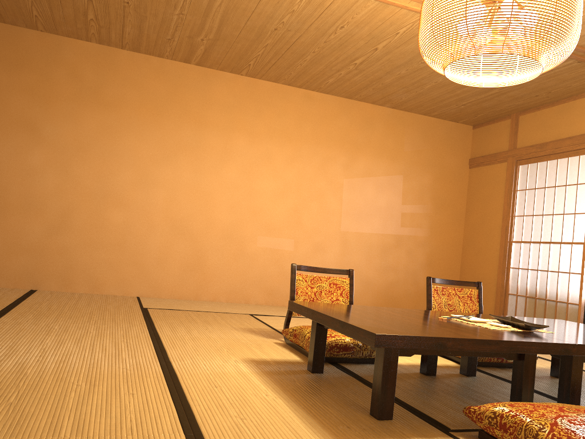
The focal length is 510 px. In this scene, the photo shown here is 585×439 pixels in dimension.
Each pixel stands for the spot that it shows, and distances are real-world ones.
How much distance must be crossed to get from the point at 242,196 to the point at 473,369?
3268 mm

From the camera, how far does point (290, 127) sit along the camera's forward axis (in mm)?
5778

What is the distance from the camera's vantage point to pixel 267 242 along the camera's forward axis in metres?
5.68

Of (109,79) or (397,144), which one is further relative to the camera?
(397,144)

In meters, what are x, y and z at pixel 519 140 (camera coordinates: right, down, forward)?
(2.60, -1.02, 5.81)

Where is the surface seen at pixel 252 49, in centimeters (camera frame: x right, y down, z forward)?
(-38, -171, 482)

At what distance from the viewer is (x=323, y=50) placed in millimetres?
4661

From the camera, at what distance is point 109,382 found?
2135mm

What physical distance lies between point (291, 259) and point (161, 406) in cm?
391

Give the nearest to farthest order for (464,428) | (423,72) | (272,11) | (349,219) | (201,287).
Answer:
(464,428) < (272,11) < (423,72) < (201,287) < (349,219)

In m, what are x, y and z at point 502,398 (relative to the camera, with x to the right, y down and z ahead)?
(1.06, 0.86, 2.56)

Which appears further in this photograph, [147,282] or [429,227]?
[429,227]

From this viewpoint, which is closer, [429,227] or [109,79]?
[109,79]

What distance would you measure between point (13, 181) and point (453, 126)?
5.09 m

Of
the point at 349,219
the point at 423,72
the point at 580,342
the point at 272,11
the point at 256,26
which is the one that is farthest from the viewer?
the point at 349,219

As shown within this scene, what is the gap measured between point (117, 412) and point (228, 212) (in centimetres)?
384

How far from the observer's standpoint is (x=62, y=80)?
4.99 metres

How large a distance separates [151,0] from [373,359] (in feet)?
10.6

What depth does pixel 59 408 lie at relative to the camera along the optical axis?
1.76 meters

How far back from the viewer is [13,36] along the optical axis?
4.85 m

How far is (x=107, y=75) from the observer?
16.8 feet

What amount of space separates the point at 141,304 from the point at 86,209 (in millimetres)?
1194

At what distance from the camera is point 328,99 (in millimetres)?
5937
